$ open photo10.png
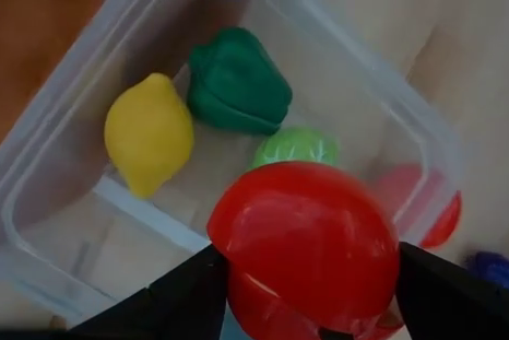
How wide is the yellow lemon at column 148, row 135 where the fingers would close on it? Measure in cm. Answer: 4.4 cm
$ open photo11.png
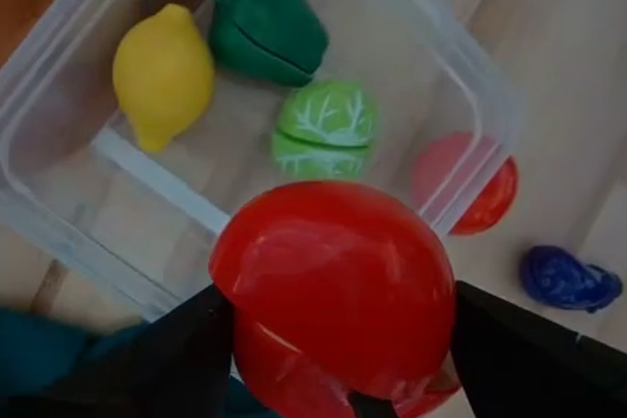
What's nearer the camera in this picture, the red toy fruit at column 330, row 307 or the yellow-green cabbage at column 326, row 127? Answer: The red toy fruit
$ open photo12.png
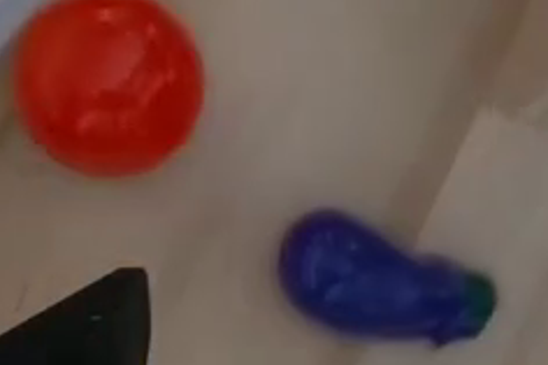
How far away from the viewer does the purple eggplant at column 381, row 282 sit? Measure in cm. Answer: 22.7 cm
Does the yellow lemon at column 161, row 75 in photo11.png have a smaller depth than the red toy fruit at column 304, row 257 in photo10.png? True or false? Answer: False
